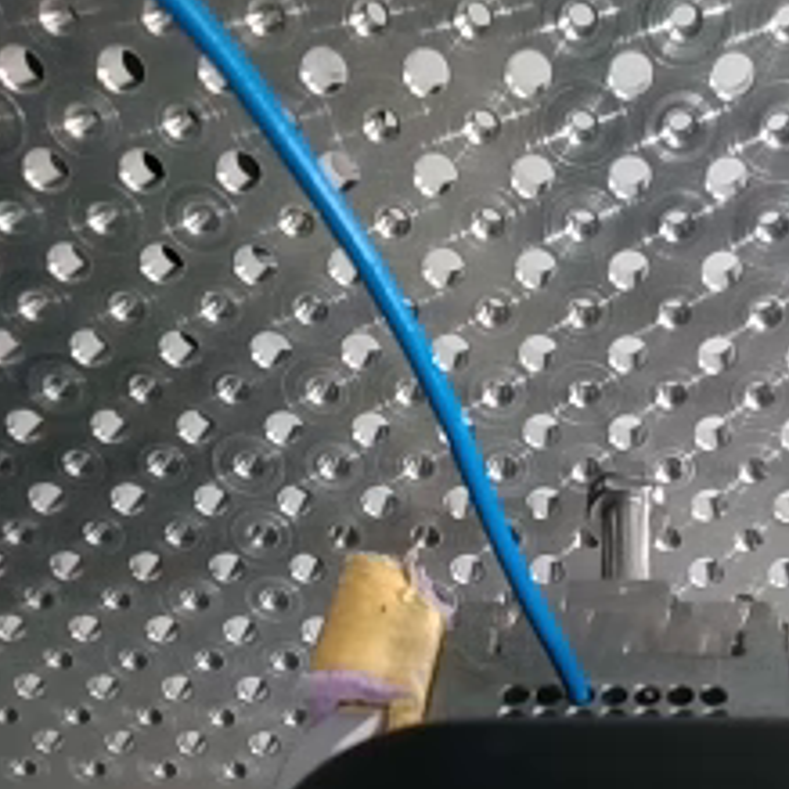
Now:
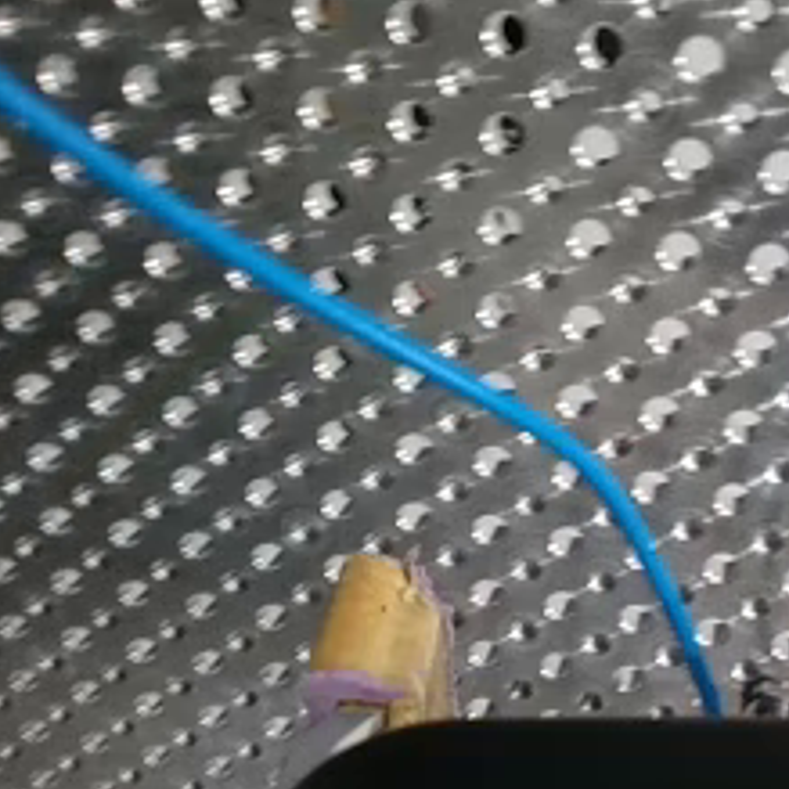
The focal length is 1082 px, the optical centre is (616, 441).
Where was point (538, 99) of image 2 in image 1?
out of view
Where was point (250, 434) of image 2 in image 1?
out of view
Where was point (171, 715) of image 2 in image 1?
out of view
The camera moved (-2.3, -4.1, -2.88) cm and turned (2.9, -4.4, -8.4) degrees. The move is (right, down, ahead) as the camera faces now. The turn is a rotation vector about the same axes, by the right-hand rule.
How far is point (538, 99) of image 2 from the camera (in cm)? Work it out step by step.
In image 1: out of view, so can't triangulate
Depth by eye ≈ 22.7 cm
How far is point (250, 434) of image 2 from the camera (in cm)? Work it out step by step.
In image 1: out of view, so can't triangulate
Depth by eye ≈ 27.6 cm
